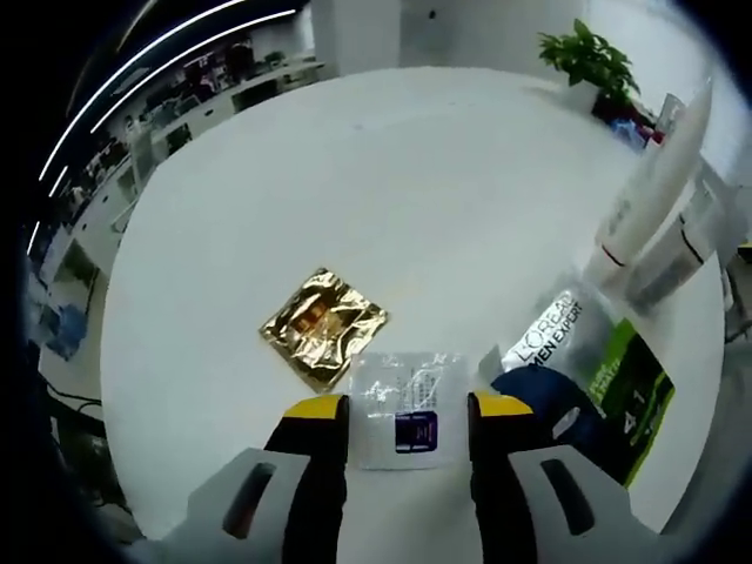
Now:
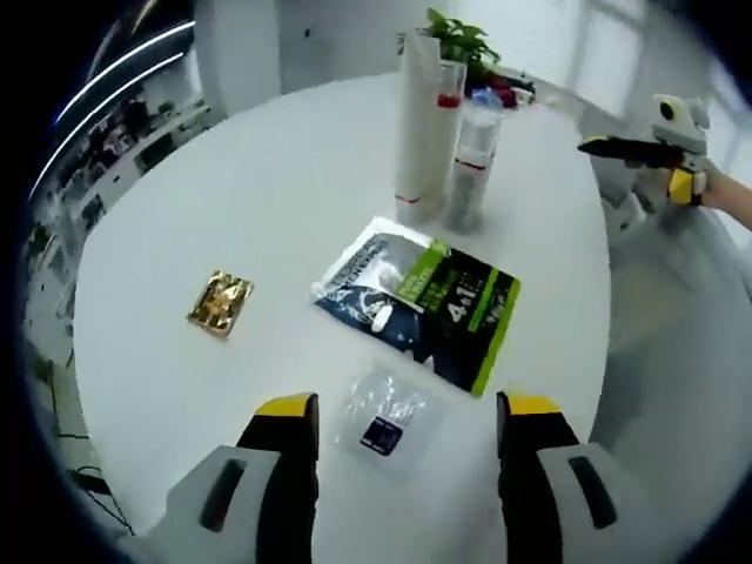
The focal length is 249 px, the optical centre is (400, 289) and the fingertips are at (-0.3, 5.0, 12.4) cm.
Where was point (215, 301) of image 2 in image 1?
[316, 321]
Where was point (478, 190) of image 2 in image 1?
[683, 281]
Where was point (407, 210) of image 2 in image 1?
[607, 270]
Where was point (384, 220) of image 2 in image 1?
[574, 271]
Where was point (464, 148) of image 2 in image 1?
[698, 232]
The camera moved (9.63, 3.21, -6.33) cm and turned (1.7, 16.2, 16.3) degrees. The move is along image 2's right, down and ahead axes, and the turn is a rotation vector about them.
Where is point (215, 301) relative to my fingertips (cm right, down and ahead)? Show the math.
Match in image 1: (316, 321)
Lens distortion: significant, but it mostly cancels in the depth
Corrected for the turn = (316, 321) rotated by (-1.7, -16.2, -16.3) degrees = (243, 371)
Disparity in y = 371 - 301 = 70 px
Pixels from centre = 371 - 289 = 82 px
Depth = (focal length * move down - pixels from centre * move ahead) / disparity = (249 * 3.21 - 82 * (-6.33)) / 70 = (799.29 - (-519.06)) / 70 = 1318.35 / 70 = 18.8 cm
Right of the camera: about -17.5 cm
Down from the camera: about 1.1 cm
From the fingertips = (right, down, depth) - fingertips = (-17.5, 1.1, 18.8) - (-0.3, 5.0, 12.4) = (-17.2, -3.9, 6.4) cm
Is that point where the fingertips would close? no
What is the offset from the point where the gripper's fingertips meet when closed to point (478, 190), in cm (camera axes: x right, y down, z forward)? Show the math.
Match in image 1: (683, 281)
Lens distortion: too large to triangulate
Depth by eye: about 20.9 cm
Right of the camera: about 7.3 cm
Down from the camera: about -9.1 cm
From the fingertips = (right, down, depth) - fingertips = (7.3, -9.1, 20.9) - (-0.3, 5.0, 12.4) = (7.6, -14.1, 8.5) cm
Is that point where the fingertips would close? no
